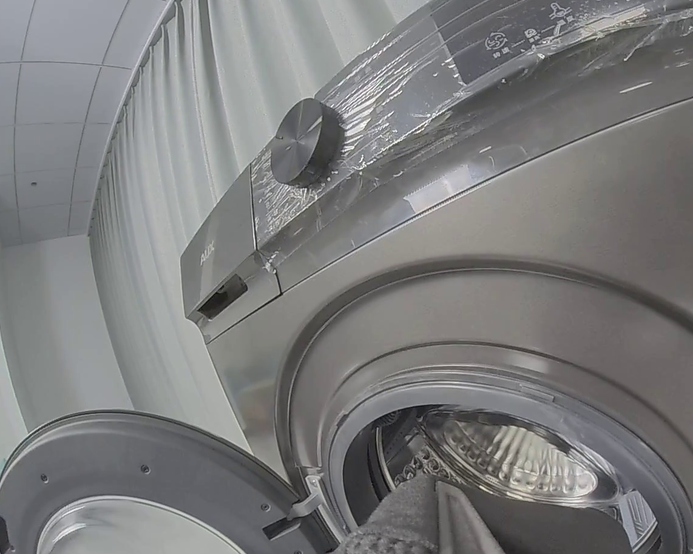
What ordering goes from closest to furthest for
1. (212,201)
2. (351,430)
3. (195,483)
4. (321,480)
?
(351,430)
(195,483)
(321,480)
(212,201)

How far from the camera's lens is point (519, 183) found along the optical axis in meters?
0.134

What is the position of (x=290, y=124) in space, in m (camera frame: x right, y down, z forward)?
(-0.042, -0.108, 0.222)

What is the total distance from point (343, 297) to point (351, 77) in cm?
15.2

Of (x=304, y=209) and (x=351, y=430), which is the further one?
(x=351, y=430)

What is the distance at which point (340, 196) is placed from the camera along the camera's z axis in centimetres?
20.4

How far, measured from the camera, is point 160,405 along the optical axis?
2448 mm

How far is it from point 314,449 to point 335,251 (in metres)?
0.218

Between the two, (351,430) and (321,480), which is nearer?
(351,430)

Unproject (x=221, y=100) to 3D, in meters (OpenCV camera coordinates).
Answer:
(-0.567, -0.765, 1.302)

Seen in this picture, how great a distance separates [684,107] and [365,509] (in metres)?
0.422

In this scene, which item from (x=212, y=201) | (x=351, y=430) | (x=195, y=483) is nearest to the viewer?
(x=351, y=430)

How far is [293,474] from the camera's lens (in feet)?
1.109

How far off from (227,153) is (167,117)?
2.687 ft

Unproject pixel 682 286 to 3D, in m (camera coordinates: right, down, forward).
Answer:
(0.145, -0.001, 0.089)

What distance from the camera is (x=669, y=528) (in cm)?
8.5

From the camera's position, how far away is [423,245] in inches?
6.88

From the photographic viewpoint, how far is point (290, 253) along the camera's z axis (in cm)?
25.3

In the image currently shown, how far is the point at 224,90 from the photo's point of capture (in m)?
1.237

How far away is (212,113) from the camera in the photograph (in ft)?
4.300

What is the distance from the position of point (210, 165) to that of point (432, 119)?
4.398 ft

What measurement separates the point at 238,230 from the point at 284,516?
29.5cm

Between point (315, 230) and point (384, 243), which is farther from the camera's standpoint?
point (315, 230)
